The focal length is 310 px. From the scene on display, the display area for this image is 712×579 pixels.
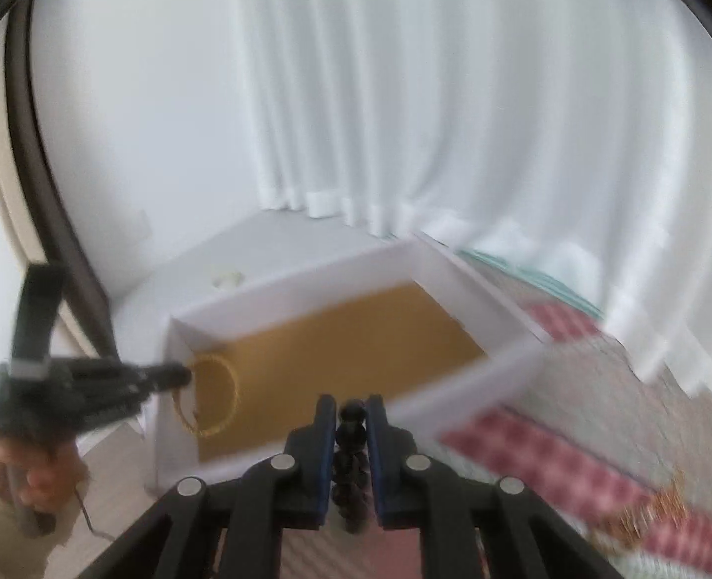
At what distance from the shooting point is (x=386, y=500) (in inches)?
2.49

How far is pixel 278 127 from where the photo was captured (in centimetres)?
84.4

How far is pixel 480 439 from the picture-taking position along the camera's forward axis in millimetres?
313

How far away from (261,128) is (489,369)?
97.2cm

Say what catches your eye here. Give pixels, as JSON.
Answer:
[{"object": "black bead bracelet", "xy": [351, 454]}]

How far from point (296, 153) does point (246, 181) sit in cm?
24.4

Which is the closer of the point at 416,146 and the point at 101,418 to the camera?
the point at 101,418

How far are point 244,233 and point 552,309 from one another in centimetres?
85.8

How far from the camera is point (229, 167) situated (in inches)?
36.65

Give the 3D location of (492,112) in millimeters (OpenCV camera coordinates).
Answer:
(236, -316, 430)

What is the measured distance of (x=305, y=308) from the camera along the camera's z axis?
1.748 ft

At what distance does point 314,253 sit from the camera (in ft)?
2.40

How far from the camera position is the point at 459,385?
0.903 ft

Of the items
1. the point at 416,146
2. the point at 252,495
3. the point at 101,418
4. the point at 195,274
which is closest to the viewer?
the point at 252,495

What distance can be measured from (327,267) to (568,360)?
1.392ft

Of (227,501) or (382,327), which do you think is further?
(382,327)

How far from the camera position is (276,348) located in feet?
1.56

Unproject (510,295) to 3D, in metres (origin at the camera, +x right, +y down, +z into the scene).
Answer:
(0.287, 0.007, 0.518)
